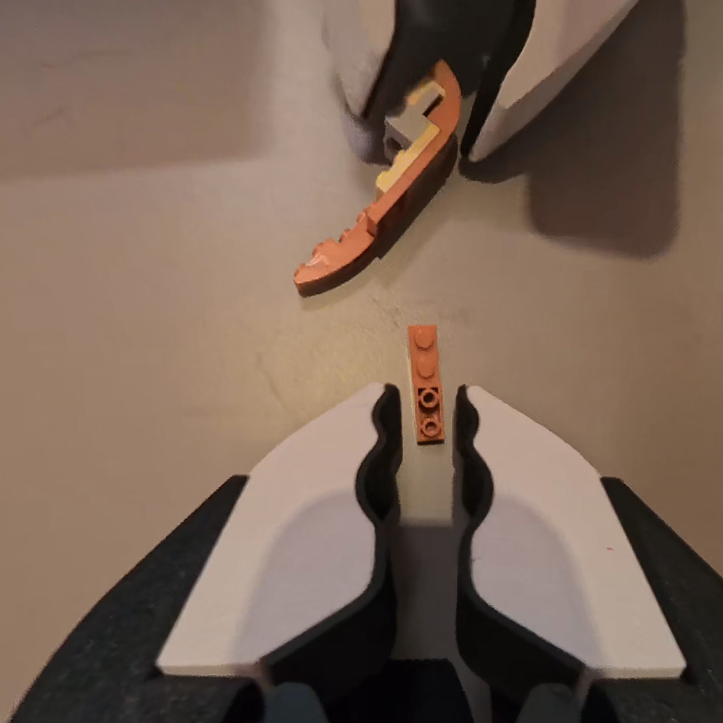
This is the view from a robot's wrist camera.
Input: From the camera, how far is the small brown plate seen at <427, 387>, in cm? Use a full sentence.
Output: From where the picture was taken, the small brown plate seen at <427, 387> is about 14.3 centimetres away.
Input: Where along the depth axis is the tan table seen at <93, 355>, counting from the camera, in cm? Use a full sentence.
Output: The camera is separated from the tan table seen at <93, 355> by 15.1 centimetres.
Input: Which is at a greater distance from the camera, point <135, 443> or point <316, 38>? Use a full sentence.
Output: Looking at point <135, 443> and point <316, 38>, the one further back is point <316, 38>.
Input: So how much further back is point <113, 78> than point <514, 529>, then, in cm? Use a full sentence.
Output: The depth of point <113, 78> exceeds that of point <514, 529> by 9.2 centimetres.
